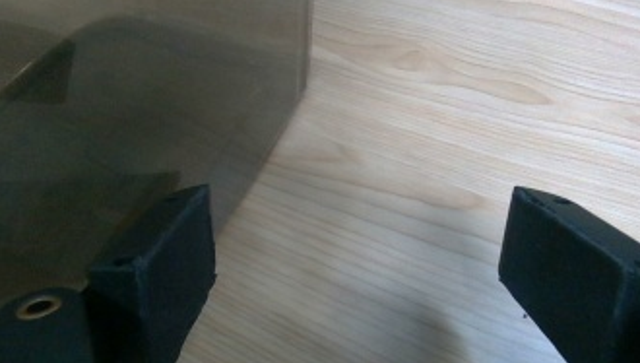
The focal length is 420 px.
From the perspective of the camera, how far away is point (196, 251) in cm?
8.7

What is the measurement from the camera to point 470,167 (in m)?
0.15

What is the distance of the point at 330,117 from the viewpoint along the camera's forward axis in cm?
16.7

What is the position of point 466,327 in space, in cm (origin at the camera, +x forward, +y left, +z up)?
(11.9, -4.2, -4.2)

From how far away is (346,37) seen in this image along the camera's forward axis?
19.4cm

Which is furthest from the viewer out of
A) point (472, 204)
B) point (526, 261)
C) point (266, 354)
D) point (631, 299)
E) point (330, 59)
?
point (330, 59)

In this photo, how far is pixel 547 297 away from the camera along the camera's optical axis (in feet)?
0.27

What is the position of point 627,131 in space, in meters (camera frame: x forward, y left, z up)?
(0.158, -0.115, 0.019)

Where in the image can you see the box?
[90,105]

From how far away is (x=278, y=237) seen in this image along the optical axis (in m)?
0.14

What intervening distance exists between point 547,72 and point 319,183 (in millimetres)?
109

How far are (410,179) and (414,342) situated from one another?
0.06m

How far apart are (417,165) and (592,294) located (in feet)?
0.28

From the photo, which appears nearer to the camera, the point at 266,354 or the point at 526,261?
the point at 526,261

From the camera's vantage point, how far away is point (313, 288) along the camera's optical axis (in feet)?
0.42

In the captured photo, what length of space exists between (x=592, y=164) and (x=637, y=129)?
0.03 m

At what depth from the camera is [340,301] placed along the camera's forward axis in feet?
0.41

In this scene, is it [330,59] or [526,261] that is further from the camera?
[330,59]
